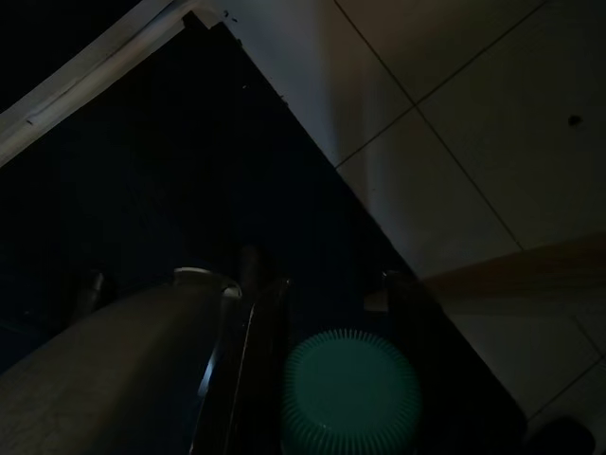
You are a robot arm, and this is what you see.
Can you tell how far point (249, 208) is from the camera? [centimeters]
63.7
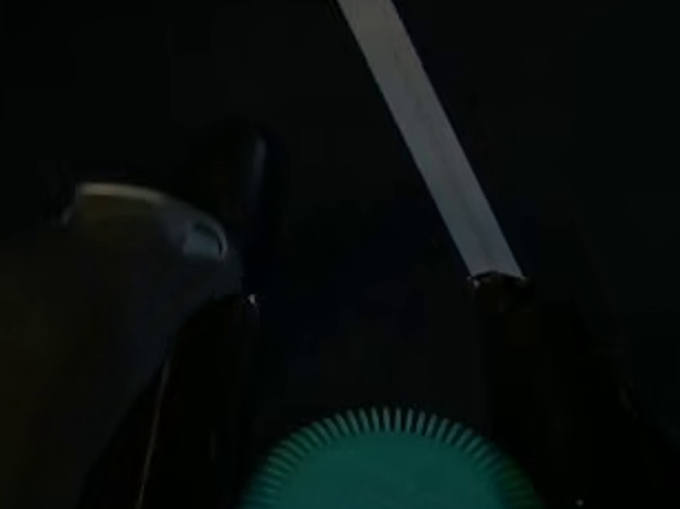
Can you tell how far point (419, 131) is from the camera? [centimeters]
59.9
